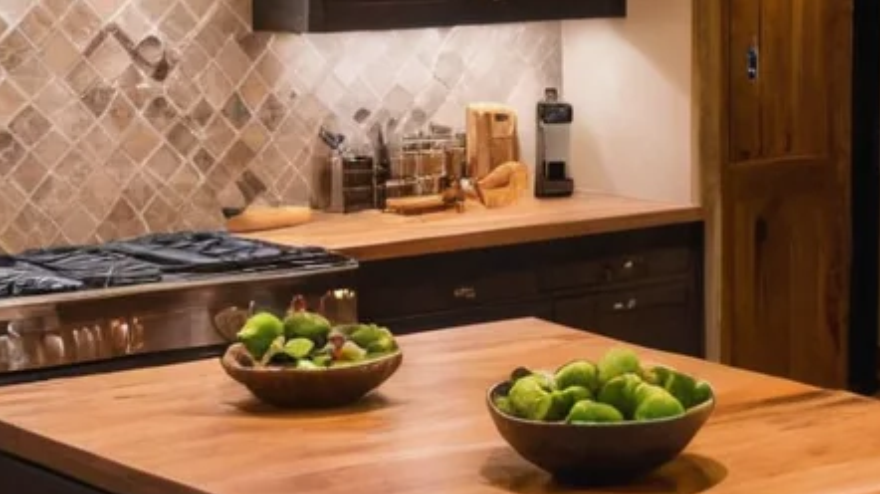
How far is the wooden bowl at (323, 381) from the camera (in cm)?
364.3
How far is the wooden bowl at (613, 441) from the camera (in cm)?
308.8
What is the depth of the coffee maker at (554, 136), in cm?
691.8
